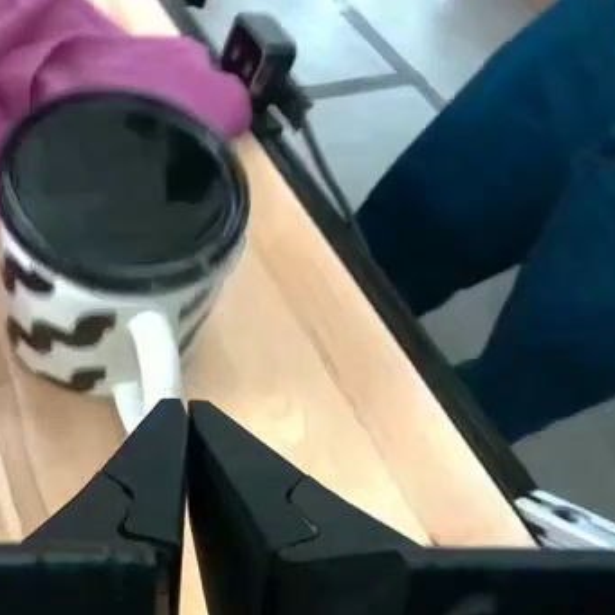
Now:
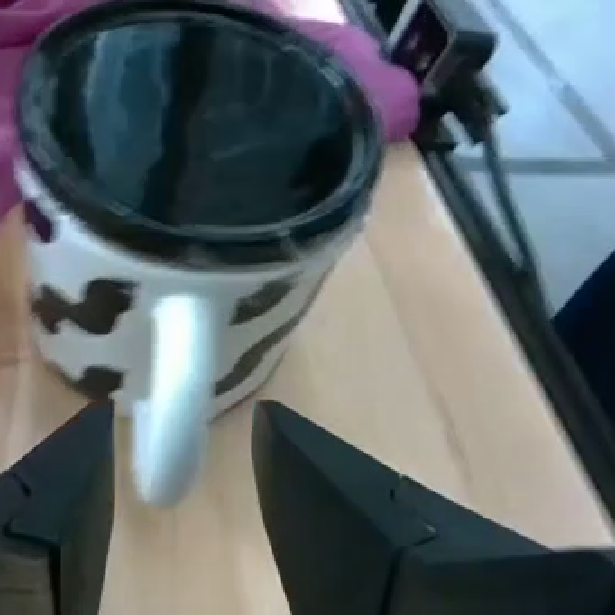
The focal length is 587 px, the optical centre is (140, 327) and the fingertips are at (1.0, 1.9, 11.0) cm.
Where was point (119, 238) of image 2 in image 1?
[103, 286]
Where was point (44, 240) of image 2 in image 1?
[40, 294]
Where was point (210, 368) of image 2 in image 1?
[173, 356]
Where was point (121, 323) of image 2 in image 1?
[104, 339]
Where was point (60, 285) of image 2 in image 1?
[56, 322]
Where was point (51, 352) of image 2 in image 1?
[39, 365]
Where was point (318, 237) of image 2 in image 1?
[222, 255]
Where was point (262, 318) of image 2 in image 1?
[193, 314]
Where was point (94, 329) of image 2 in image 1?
[80, 345]
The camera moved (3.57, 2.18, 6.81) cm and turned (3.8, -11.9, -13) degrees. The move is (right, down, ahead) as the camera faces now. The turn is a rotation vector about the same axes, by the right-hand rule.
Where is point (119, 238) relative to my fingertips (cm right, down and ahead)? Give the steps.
Match in image 1: (103, 286)
Lens distortion: small
Without the rotation = (103, 286) rotated by (-3.8, 11.9, 13) degrees = (230, 331)
Parallax in x = 230 - 119 = 111 px
Pixels from centre = 230 - 140 = 90 px
Depth = (focal length * move right - pixels from centre * move ahead) / parallax = (587 * 3.57 - 90 * 6.81) / 111 = (2095.59 - 612.9) / 111 = 1482.69 / 111 = 13.4 cm
Right of the camera = (x - centre x) * depth / focal length = (119 - 140) * 13.4 / 587 = -0.5 cm
Down from the camera = (y - centre y) * depth / focal length = (238 - 327) * 13.4 / 587 = -2.0 cm
From the fingertips = (right, down, depth) - fingertips = (-0.5, -2.0, 13.4) - (1.0, 1.9, 11.0) = (-1.5, -3.9, 2.4) cm
If I closed now, would that point be between the fingertips? no
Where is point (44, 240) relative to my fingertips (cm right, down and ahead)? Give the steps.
Match in image 1: (40, 294)
Lens distortion: small
Without the rotation = (40, 294) rotated by (-3.8, 11.9, 13) degrees = (167, 325)
Parallax in x = 167 - 44 = 123 px
Pixels from centre = 167 - 140 = 27 px
Depth = (focal length * move right - pixels from centre * move ahead) / parallax = (587 * 3.57 - 27 * 6.81) / 123 = (2095.59 - 183.87) / 123 = 1911.72 / 123 = 15.5 cm
Right of the camera = (x - centre x) * depth / focal length = (44 - 140) * 15.5 / 587 = -2.5 cm
Down from the camera = (y - centre y) * depth / focal length = (240 - 327) * 15.5 / 587 = -2.3 cm
From the fingertips = (right, down, depth) - fingertips = (-2.5, -2.3, 15.5) - (1.0, 1.9, 11.0) = (-3.5, -4.2, 4.5) cm
If I closed now, would that point be between the fingertips? no
